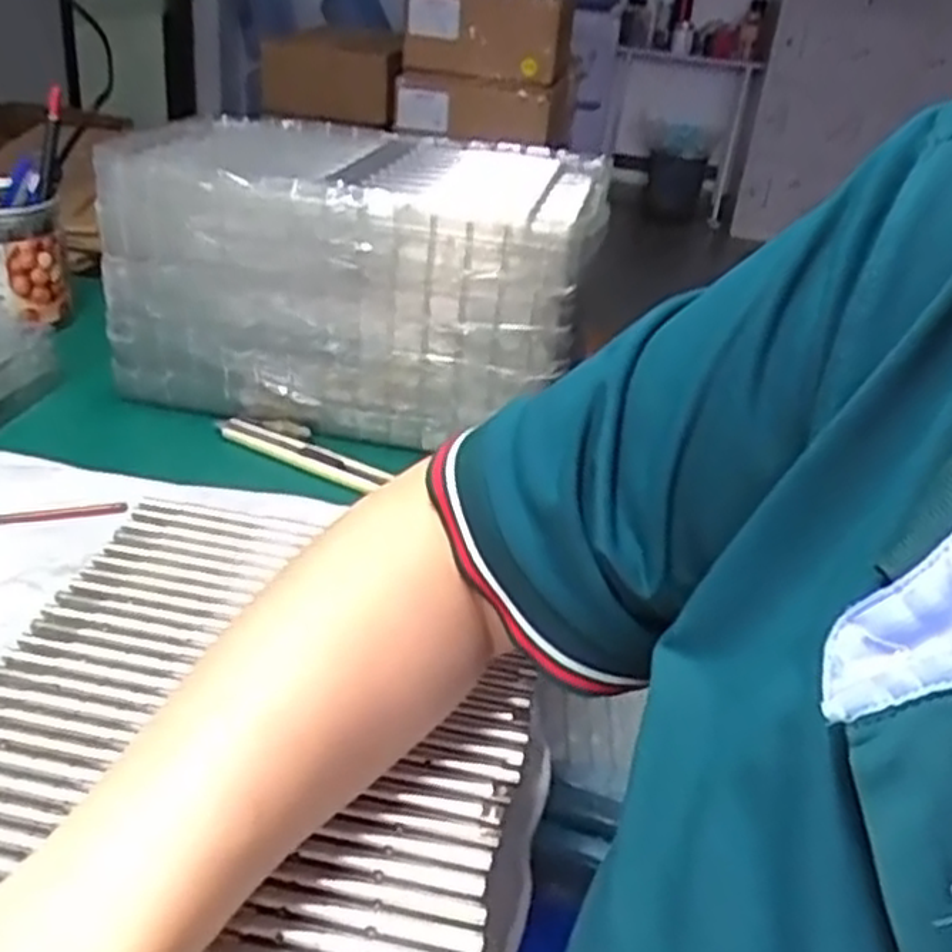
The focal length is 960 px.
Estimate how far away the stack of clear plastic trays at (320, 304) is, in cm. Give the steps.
Edges: (93, 166), (604, 227)
Physical span ≈ 33.4 cm
Span in pixels = sqrt((604 - 93)^2 + (227 - 166)^2) = 515 px
Depth = focal length * physical span / span in pixels = 960 * 33.4 / 515 = 62.3 cm
